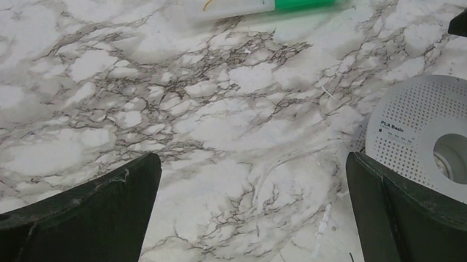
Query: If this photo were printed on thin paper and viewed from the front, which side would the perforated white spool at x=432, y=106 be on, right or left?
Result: right
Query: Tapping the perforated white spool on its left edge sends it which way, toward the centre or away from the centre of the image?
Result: away from the centre
